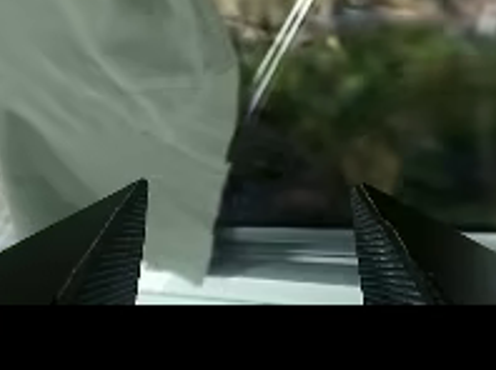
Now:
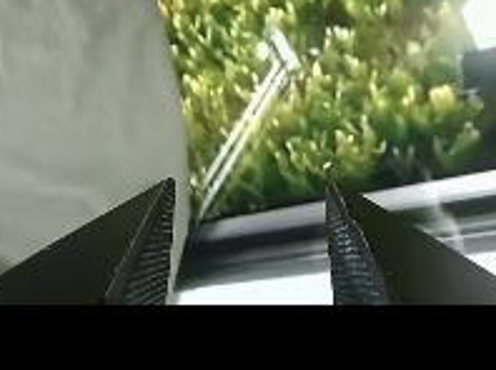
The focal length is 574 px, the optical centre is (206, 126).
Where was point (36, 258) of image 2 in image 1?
on the gripper
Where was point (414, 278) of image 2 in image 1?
on the gripper
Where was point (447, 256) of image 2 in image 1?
on the gripper
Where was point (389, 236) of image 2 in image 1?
on the gripper
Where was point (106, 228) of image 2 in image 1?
on the gripper
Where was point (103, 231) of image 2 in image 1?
on the gripper
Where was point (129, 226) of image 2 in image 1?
on the gripper
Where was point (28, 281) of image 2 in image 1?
on the gripper
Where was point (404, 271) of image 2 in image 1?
on the gripper
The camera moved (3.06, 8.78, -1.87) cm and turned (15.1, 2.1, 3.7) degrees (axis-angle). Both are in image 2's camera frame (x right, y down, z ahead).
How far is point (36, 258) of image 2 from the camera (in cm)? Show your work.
In image 1: it moves with the camera, so can't triangulate
Estimated depth ≈ 12.0 cm
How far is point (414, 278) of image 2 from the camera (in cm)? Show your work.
In image 1: it moves with the camera, so can't triangulate
Estimated depth ≈ 12.2 cm
